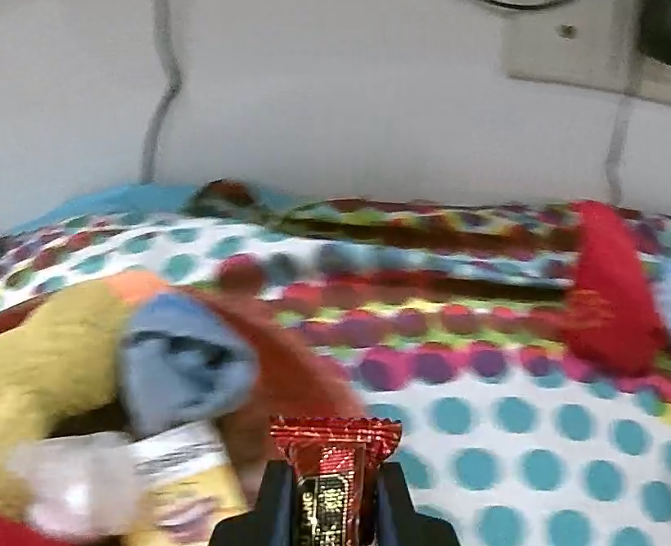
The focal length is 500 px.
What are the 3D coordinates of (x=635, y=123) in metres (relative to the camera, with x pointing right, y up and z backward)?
(0.247, 0.133, -0.353)

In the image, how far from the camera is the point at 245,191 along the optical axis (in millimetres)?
364

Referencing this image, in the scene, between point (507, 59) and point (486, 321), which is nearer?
point (486, 321)

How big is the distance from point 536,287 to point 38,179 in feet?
1.440

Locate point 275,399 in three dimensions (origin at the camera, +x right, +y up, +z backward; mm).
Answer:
(-31, -65, -253)

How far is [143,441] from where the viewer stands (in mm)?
201

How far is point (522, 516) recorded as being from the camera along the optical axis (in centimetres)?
19.8

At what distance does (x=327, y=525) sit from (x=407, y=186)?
34.2 cm

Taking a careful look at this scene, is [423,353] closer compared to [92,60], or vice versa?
[423,353]

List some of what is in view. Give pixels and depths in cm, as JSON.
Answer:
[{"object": "yellow packet", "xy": [185, 509], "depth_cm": 17.5}, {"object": "blue sock", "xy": [185, 366], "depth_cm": 19.2}, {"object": "yellow stuffed toy", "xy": [13, 399], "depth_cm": 17.3}]

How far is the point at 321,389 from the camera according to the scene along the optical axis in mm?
220

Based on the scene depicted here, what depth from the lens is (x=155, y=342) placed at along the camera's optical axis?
196 millimetres

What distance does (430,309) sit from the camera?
311mm

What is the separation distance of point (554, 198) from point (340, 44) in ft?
0.715

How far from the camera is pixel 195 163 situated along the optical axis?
404 millimetres

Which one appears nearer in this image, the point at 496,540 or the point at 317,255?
the point at 496,540

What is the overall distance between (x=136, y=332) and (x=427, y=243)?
222 mm

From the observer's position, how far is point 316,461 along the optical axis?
10.5 cm
